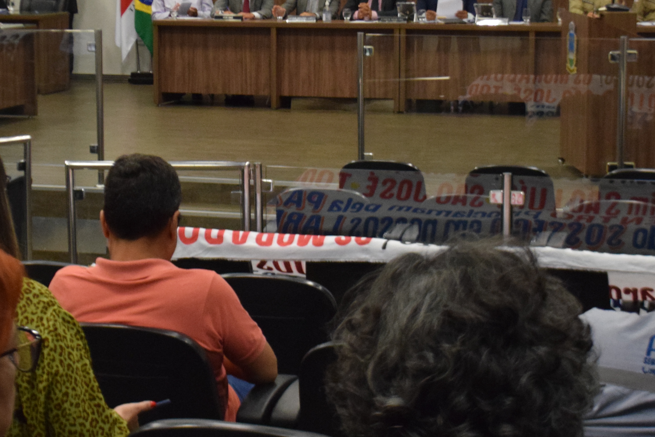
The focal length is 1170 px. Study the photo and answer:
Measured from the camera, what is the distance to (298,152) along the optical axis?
6.76 meters

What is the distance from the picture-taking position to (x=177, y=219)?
9.01 feet

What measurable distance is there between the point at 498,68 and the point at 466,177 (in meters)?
1.11

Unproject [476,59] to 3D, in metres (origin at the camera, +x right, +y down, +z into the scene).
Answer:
(0.79, -0.85, 6.25)

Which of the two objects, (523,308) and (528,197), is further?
(528,197)

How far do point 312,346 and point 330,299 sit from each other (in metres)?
0.13

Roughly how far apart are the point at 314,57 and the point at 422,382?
8.03 metres

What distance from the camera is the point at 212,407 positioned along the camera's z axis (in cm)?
232

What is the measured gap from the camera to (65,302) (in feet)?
8.53

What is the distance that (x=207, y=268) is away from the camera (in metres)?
4.07

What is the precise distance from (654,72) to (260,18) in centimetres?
407

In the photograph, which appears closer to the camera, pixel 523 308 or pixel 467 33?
pixel 523 308

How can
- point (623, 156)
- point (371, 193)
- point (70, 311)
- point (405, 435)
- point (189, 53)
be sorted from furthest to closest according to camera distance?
point (189, 53), point (623, 156), point (371, 193), point (70, 311), point (405, 435)

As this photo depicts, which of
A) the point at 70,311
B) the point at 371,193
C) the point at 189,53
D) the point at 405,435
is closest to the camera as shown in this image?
the point at 405,435

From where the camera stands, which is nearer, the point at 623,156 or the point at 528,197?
the point at 528,197

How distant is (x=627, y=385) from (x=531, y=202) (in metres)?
3.04

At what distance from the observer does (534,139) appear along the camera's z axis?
6053mm

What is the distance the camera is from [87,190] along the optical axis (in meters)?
5.97

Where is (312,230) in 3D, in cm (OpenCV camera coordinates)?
(-6, 5, 464)

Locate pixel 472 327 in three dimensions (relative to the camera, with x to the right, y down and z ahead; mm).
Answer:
(136, 102, 1116)

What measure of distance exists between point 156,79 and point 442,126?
3863mm

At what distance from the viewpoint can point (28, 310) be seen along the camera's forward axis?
1884 millimetres

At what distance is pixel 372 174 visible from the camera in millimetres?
5017
